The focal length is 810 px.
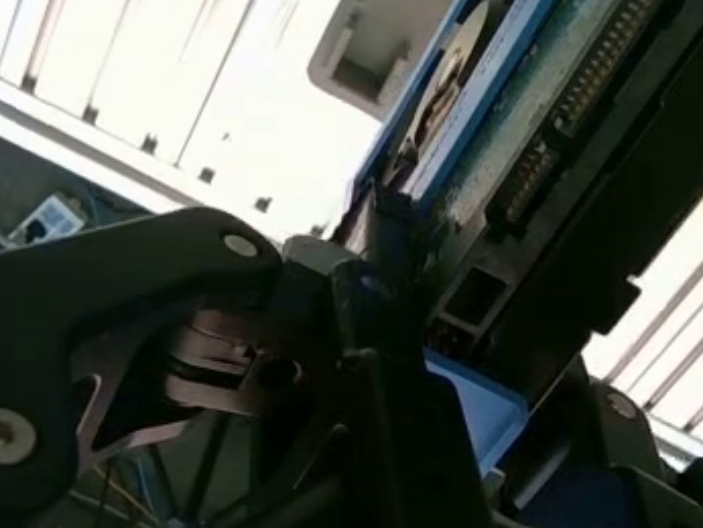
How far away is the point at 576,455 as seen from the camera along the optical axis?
119mm

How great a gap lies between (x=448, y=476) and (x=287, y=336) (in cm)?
3.8

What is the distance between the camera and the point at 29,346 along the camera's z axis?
0.08 metres

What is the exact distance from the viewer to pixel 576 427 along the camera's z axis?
4.88 inches

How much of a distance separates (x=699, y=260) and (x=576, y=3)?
45.5 centimetres

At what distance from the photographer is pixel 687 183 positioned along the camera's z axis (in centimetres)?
11.1

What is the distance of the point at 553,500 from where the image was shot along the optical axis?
11.8cm

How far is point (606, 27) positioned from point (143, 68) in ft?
1.43

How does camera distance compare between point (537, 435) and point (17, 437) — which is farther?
point (537, 435)

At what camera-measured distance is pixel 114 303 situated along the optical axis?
94 millimetres

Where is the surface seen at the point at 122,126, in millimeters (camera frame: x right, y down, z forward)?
(-143, -85, 523)

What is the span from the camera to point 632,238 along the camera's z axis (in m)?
0.12

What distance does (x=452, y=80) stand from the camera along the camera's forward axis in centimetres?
18.5

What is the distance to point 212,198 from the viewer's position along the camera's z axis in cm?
53.6

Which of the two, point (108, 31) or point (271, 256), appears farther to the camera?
point (108, 31)

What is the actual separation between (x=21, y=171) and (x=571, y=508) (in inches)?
58.51

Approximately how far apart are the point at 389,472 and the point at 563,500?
0.145 feet

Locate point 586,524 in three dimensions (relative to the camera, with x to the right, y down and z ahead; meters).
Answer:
(0.032, 0.036, 0.106)

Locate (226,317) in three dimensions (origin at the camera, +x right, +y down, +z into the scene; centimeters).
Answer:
(-1.7, 0.8, 11.1)

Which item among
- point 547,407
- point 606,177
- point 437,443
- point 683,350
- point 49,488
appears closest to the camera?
point 49,488

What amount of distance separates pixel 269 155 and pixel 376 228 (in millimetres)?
383

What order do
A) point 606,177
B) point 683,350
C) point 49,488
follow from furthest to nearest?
point 683,350, point 606,177, point 49,488

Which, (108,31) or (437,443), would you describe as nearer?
(437,443)
